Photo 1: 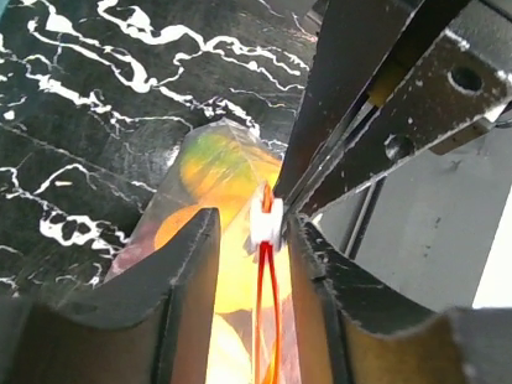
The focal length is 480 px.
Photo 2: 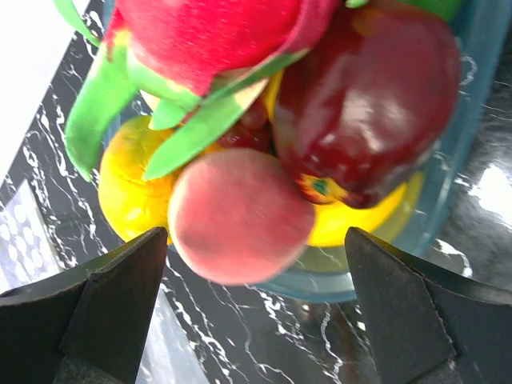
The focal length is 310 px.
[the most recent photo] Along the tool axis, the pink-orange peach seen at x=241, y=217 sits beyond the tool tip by 0.2 inches.
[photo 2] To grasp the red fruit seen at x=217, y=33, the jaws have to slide left.
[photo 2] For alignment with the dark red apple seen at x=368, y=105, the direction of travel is right.
